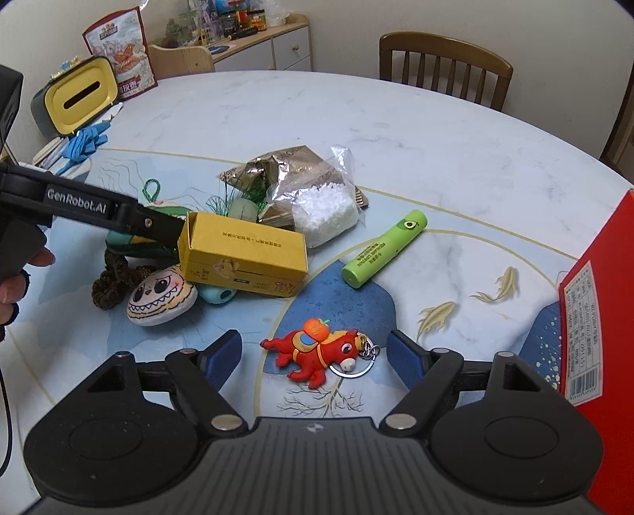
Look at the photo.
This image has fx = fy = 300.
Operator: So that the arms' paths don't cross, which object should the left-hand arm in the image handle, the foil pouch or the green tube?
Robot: the foil pouch
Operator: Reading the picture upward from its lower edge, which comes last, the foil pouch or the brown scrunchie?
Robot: the foil pouch
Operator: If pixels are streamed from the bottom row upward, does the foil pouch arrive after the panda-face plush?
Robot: yes
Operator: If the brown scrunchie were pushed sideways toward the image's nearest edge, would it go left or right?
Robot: left
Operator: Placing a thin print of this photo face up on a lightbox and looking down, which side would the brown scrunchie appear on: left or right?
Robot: left
